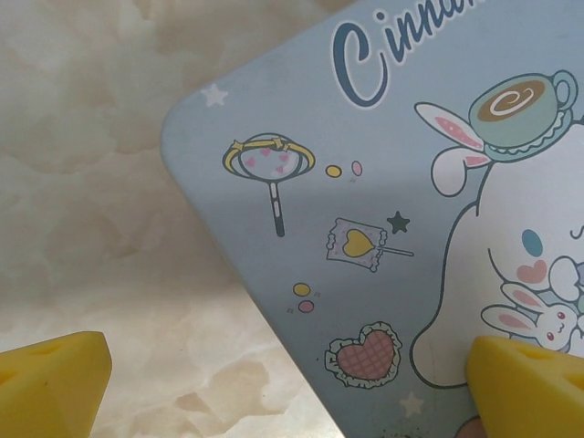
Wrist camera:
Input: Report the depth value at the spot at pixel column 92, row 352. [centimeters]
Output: 8.7
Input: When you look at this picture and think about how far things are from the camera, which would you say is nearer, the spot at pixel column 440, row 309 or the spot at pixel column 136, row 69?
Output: spot at pixel column 440, row 309
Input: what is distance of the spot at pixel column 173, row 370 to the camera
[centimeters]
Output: 15.2
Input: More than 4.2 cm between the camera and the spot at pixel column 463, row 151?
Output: Yes.
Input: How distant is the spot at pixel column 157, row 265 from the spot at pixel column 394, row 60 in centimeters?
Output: 12.0
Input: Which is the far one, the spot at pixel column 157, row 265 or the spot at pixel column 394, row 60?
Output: spot at pixel column 157, row 265
